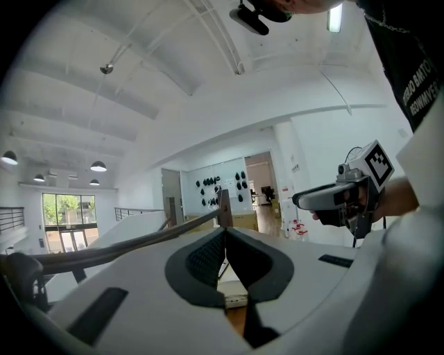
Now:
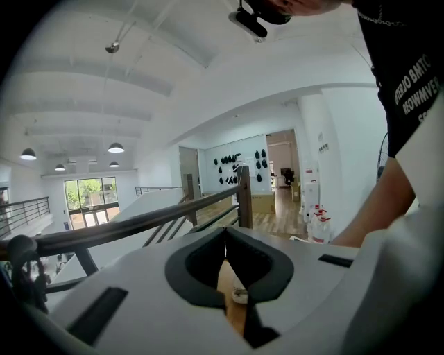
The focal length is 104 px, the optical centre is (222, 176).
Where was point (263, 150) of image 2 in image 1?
[242, 172]
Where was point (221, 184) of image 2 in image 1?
[204, 205]
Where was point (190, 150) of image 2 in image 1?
[172, 172]
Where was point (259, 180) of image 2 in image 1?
[241, 200]
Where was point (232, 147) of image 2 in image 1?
[214, 169]
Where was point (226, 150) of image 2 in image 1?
[208, 172]
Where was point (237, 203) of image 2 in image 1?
[218, 225]
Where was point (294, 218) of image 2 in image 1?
[276, 233]
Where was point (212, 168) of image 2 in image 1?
[194, 190]
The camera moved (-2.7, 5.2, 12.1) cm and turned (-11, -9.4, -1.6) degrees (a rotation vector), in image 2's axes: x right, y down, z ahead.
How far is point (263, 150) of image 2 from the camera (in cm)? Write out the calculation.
Same point in image 1: (242, 172)
Lens distortion: small
Without the rotation = (242, 172) rotated by (11, 9.4, 1.6) degrees = (262, 152)
Disparity in y = 152 - 150 = 2 px, too small to triangulate
Depth by eye ≈ 296.9 cm
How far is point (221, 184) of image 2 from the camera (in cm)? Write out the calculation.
Same point in image 1: (204, 205)
Lens distortion: small
Without the rotation = (204, 205) rotated by (11, 9.4, 1.6) degrees = (221, 184)
Disparity in x = 221 - 221 = 0 px, too small to triangulate
Depth by eye ≈ 388.8 cm
